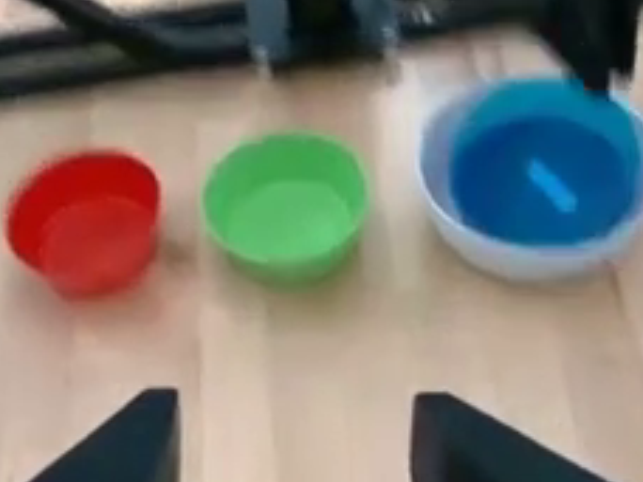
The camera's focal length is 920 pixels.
Operator: What margin of depth does point x=201, y=35 have over point x=280, y=381?
Robot: 18.6 cm
Operator: What margin of depth does point x=114, y=60 have over point x=478, y=441?
Robot: 71.2 cm
Operator: What margin of depth does point x=207, y=263 have over point x=588, y=449?
Robot: 10.6 cm
Operator: How far does the camera sit from point x=413, y=373?
Robot: 61.6 cm
Operator: In three-dimensional space, how far apart are point x=588, y=449 and point x=478, y=441?
Robot: 51.7 cm
